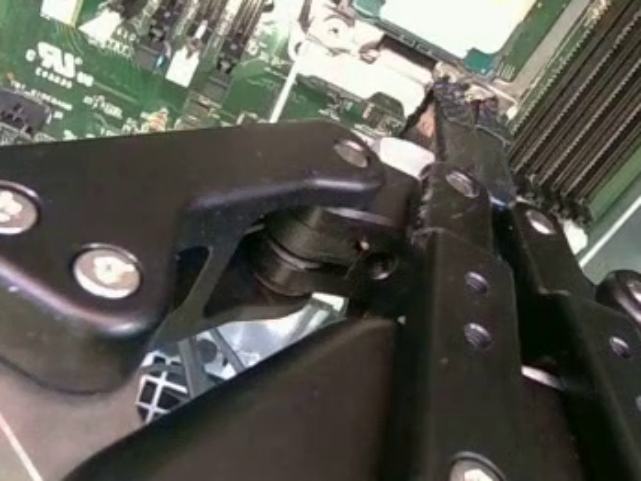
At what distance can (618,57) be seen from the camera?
0.205 meters

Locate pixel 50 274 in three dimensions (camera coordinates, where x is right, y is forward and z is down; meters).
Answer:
(-0.024, 0.069, 0.003)

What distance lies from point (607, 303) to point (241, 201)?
6.1cm

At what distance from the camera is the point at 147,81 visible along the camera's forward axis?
0.755 ft

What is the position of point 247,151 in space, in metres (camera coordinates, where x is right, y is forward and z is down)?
(-0.010, 0.102, -0.012)

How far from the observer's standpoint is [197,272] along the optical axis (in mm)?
98

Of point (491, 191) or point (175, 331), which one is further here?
point (491, 191)

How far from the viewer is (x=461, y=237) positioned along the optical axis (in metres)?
0.106

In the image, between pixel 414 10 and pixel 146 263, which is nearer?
pixel 146 263

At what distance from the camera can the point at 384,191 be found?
119 millimetres

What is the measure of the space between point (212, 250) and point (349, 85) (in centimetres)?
12.8

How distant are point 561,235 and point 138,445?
88 millimetres

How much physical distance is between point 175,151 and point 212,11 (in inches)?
5.06

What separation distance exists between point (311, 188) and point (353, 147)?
17mm

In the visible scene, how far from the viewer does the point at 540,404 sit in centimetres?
8.7

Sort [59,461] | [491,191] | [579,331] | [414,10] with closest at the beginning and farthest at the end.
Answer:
[59,461]
[579,331]
[491,191]
[414,10]

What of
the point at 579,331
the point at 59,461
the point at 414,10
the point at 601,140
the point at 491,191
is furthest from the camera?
the point at 601,140

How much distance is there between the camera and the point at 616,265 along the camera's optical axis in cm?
23.4

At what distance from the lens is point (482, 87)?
0.216 meters

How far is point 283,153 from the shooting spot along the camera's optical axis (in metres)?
0.106

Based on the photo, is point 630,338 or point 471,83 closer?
point 630,338

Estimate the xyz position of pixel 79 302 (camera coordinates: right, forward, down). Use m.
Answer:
(-0.021, 0.068, 0.005)
